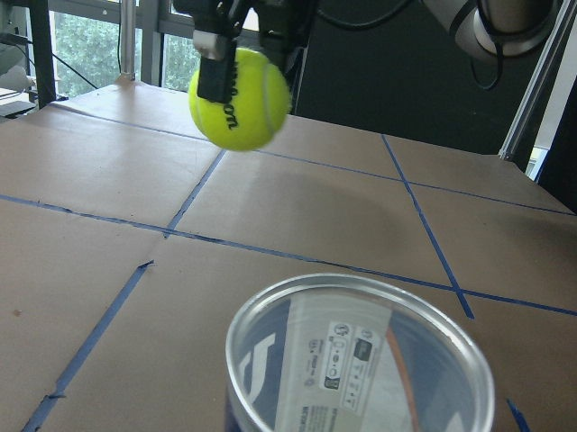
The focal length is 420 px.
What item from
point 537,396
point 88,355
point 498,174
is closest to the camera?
point 88,355

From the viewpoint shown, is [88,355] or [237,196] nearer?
[88,355]

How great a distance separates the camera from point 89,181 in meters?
0.647

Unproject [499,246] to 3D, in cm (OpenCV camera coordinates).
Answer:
(36.2, 4.8, 72.4)

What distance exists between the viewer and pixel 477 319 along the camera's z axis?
516 mm

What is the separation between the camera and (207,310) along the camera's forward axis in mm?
441

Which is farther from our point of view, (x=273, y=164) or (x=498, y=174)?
(x=498, y=174)

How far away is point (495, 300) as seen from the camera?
0.565 meters

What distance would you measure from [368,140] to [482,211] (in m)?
0.428

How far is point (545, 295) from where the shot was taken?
600 millimetres

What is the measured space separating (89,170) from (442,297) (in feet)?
1.871

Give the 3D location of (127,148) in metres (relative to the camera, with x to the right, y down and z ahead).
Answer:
(-0.305, -0.132, 0.793)

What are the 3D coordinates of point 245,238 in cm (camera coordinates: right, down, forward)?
(-6.0, 2.7, 58.5)

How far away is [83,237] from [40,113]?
508 mm

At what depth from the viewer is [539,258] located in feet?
2.318

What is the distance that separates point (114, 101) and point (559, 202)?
44.23 inches

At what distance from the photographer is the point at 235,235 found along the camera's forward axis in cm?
58.7

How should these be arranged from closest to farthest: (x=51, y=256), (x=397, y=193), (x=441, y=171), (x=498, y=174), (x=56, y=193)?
(x=51, y=256) < (x=56, y=193) < (x=397, y=193) < (x=441, y=171) < (x=498, y=174)

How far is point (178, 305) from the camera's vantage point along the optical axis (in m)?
0.438

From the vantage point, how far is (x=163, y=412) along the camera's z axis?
327 mm

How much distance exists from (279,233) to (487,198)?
564 mm

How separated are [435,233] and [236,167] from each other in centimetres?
38.5

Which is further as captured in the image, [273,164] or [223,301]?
[273,164]
